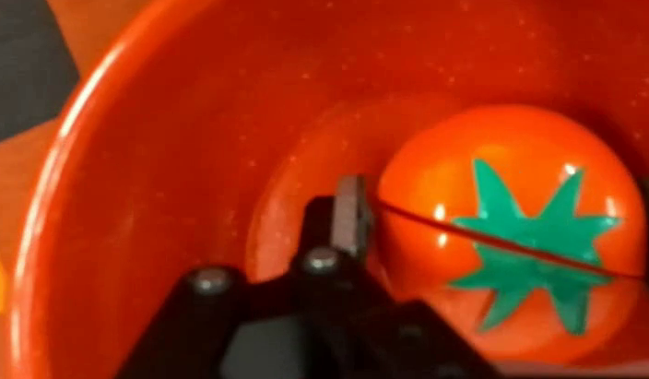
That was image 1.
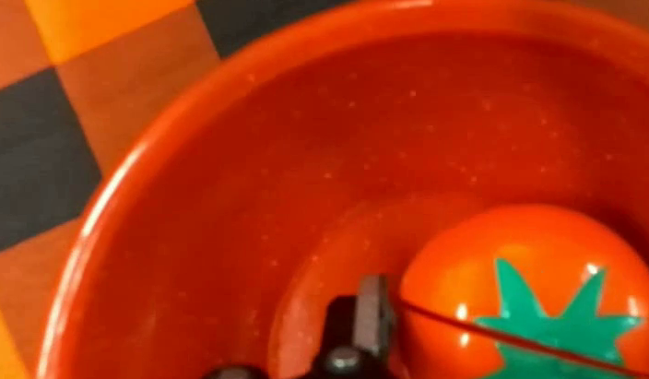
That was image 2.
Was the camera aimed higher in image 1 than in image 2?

No.

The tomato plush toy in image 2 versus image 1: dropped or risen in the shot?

Dropped.

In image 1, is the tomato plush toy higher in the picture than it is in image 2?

Yes.

